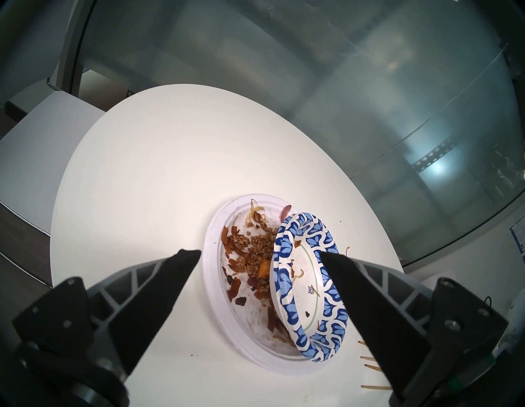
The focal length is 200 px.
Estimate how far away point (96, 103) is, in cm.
82.4
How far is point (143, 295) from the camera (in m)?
0.07
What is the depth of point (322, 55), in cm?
66.3
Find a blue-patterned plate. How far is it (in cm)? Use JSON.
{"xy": [308, 304], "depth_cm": 28.1}
